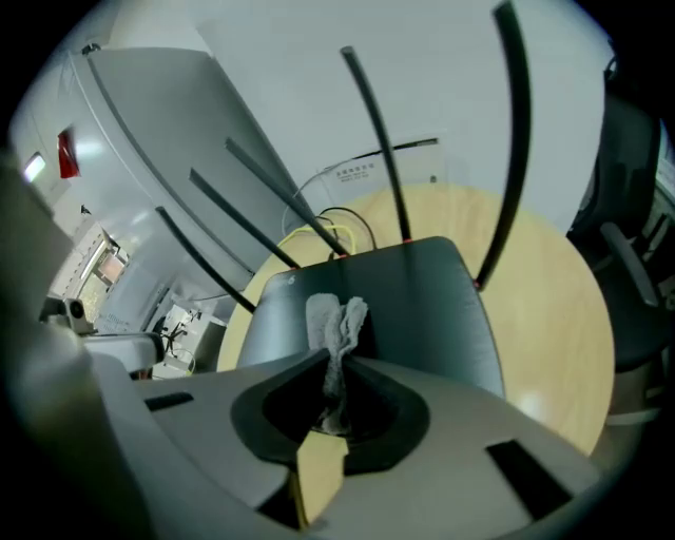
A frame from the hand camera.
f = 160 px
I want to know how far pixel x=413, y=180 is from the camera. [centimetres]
32.4

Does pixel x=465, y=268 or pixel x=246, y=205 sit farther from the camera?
pixel x=246, y=205

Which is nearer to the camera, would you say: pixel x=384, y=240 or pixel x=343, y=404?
pixel x=343, y=404

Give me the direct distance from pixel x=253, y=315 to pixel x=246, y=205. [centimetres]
39.1

